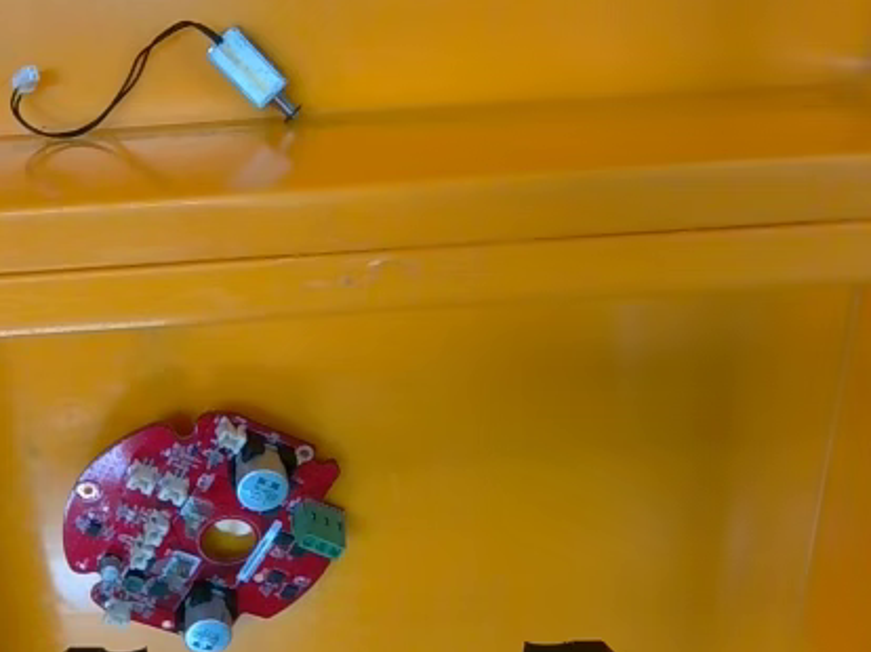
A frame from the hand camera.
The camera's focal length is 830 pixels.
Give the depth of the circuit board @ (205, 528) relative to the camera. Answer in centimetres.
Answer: about 27.1 centimetres
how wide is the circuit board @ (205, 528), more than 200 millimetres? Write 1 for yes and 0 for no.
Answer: 0
